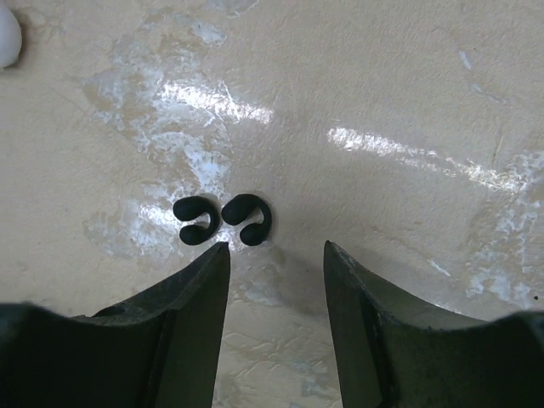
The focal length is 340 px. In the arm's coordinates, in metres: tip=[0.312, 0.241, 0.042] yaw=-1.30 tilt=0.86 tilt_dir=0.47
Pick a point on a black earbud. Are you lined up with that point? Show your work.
Black earbud: pixel (235, 212)
Where the gripper would land, going straight down: (288, 240)
Error right in the picture ≈ -0.027 m
Error up in the picture ≈ 0.016 m
Picture right, in the arm's axes = (cos(yaw), sin(yaw)) = (cos(-1.30), sin(-1.30)) = (0.267, -0.964)
Picture up, in the arm's axes = (-sin(yaw), cos(yaw)) = (0.964, 0.267)
Move = error right × picture right + error up × picture up = -0.027 × (0.267, -0.964) + 0.016 × (0.964, 0.267) = (0.008, 0.030) m
New position = tip + move = (0.312, 0.241) + (0.008, 0.030) = (0.320, 0.271) m
Distance to move = √(0.008² + 0.030²) = 0.031 m
Lined up (within 0.02 m)? 0.031 ≥ 0.02, so no
